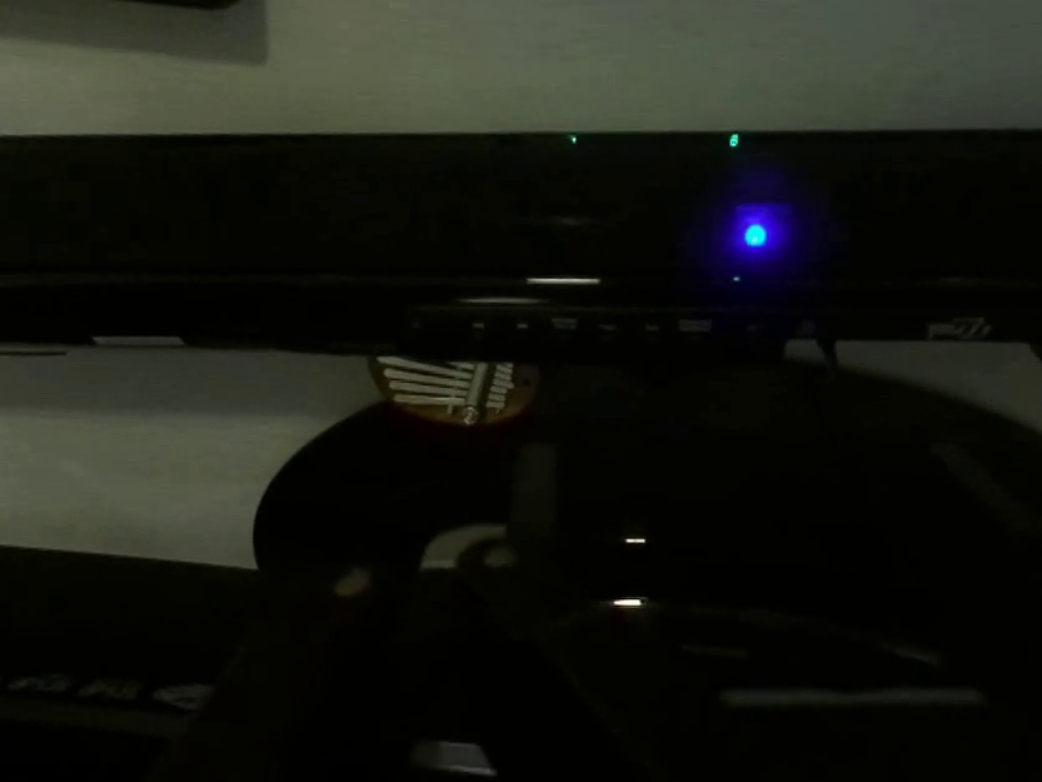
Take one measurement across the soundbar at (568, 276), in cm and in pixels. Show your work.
Physical size ≈ 7.3 cm
Edges: (568, 134), (569, 358)
Size in pixels = √((569 - 568)² + (358 - 134)²) = 224 px
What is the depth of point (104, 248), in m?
0.291
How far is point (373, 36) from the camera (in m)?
0.322
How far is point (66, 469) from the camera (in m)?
0.433
